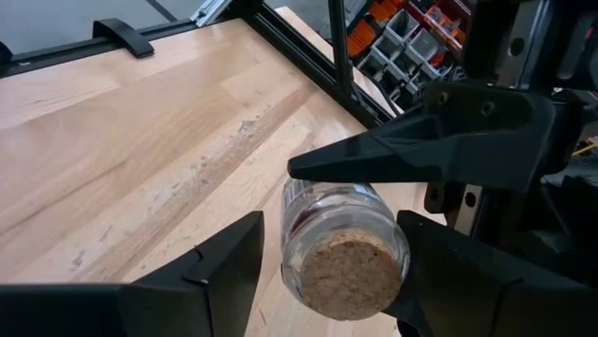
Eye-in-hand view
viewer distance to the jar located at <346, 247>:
8.0 cm
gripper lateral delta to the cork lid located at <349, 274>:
0.3 cm right
